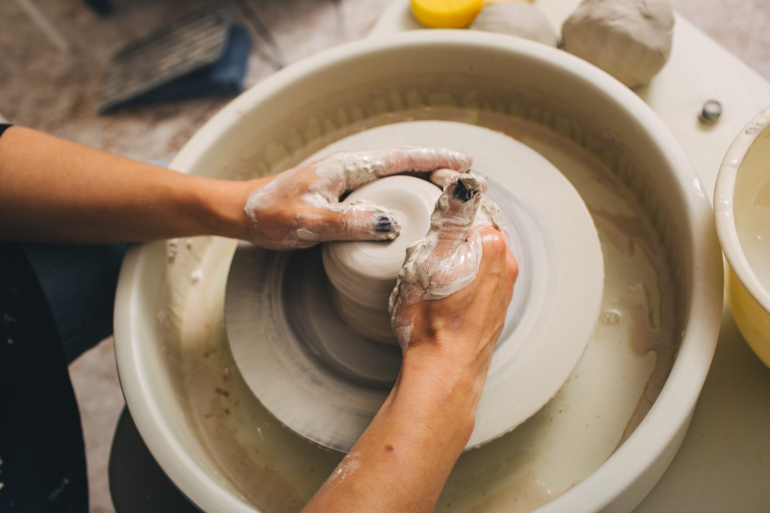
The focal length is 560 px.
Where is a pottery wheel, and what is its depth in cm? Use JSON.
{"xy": [363, 367], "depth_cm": 42.8}
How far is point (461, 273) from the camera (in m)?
0.36
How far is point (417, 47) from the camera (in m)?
0.52
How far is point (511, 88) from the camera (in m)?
0.53
